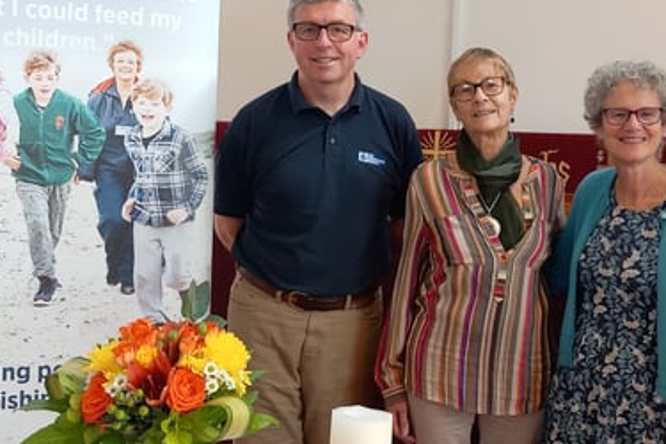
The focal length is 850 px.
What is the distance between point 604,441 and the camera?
67.0 inches

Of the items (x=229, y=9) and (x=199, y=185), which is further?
(x=229, y=9)

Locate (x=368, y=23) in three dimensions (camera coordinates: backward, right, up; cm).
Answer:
(-369, 16, 87)

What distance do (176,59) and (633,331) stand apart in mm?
1424

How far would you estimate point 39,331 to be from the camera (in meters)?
2.37

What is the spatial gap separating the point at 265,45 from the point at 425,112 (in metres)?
0.83

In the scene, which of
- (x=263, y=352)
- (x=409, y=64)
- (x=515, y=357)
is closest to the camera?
(x=515, y=357)

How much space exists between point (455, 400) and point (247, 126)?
2.86 feet

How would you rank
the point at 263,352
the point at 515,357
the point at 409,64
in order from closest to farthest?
the point at 515,357, the point at 263,352, the point at 409,64

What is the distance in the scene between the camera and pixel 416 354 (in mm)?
1884

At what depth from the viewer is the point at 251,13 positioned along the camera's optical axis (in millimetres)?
3919

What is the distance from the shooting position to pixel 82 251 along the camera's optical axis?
2369 mm

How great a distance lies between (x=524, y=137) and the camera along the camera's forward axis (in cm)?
345

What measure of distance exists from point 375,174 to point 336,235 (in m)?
0.18

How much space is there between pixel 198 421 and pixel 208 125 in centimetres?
130

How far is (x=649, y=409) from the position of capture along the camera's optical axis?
168 centimetres

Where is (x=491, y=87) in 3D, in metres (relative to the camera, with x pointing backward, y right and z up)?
(-1.81, 0.34, 0.29)

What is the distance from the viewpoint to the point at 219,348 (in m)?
1.30

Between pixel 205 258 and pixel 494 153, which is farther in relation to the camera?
pixel 205 258

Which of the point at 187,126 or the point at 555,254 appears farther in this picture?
the point at 187,126

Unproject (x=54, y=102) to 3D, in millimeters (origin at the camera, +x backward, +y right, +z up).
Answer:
(-2302, -731, 318)

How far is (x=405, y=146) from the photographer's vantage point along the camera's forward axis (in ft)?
7.12

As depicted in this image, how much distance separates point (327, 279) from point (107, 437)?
0.86 metres
